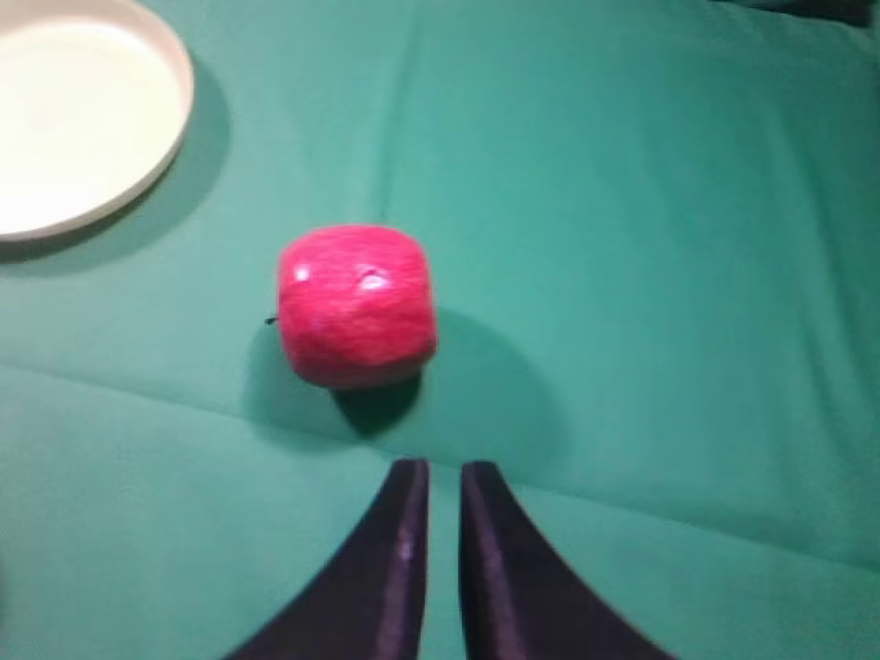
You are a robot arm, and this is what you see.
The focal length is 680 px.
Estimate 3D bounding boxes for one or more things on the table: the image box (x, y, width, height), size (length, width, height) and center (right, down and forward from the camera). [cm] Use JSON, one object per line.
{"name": "red apple", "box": [278, 224, 159, 166], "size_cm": [6.4, 6.1, 7.9], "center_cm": [-3.6, -0.1, 31.3]}

